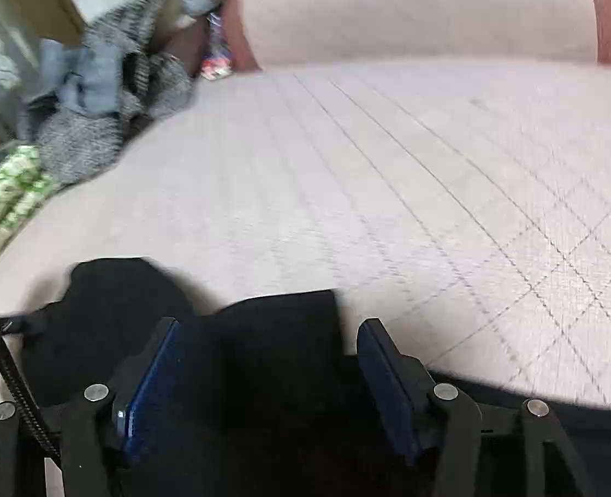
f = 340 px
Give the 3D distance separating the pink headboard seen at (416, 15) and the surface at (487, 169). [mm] 328
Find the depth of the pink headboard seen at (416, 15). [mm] 395
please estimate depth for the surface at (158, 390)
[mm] 81
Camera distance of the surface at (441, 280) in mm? 193
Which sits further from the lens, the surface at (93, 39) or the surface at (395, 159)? surface at (93, 39)
